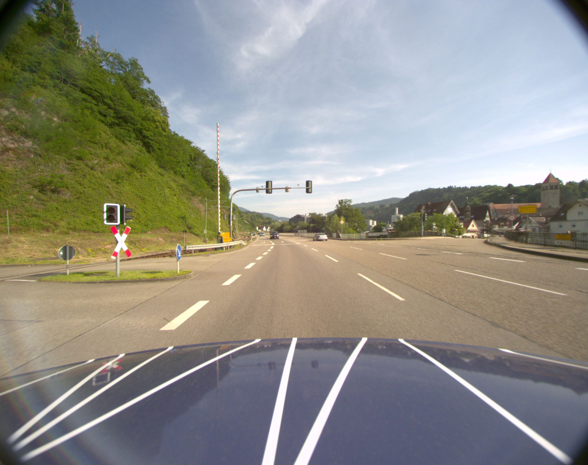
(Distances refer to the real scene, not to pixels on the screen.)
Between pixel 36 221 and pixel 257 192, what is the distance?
18.4 metres

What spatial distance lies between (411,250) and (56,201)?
32650 millimetres

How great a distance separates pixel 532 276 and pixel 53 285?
16282 millimetres

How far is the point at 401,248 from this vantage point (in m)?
16.7

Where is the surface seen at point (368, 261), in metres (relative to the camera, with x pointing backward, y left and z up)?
(-10.71, -3.82, -1.37)

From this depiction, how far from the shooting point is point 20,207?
17.5 meters

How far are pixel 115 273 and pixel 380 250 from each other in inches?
640

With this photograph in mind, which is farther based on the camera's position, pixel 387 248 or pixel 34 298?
pixel 387 248

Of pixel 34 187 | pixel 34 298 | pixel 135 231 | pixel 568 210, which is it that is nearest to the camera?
pixel 34 298

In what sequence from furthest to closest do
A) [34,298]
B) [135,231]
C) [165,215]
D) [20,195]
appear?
[165,215] → [135,231] → [20,195] → [34,298]

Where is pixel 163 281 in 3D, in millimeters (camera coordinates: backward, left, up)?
(-7240, 4621, -1638)

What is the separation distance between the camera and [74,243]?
665 inches

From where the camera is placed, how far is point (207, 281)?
24.7 ft

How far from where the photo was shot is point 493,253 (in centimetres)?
1263

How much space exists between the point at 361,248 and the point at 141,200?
32.6 meters

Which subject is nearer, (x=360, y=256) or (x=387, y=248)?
(x=360, y=256)

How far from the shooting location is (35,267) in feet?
38.8

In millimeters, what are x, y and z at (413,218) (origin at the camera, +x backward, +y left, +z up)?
(-71368, -40766, 5526)

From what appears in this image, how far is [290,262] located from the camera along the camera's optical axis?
1147cm

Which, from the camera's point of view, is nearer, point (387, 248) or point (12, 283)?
point (12, 283)

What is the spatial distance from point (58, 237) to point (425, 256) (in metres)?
27.3

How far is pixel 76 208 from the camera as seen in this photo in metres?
21.3

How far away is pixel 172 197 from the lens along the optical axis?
39.2 meters
